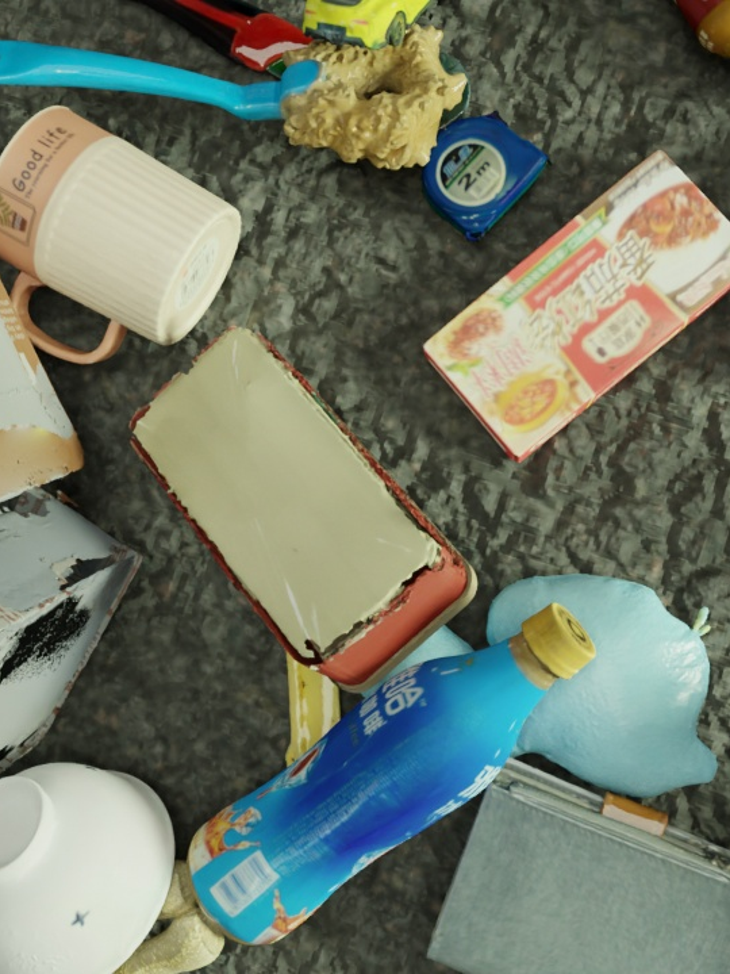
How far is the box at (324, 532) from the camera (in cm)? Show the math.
Endpoints: (174, 377), (414, 650)
True span ≈ 17.0 cm
Apparent span = √((414 - 174)² + (650 - 377)²) = 363 px
Focal length ≈ 1240 px
Depth = focal length × true span / apparent span = 1240 × 17.0 / 363 = 58.1 cm
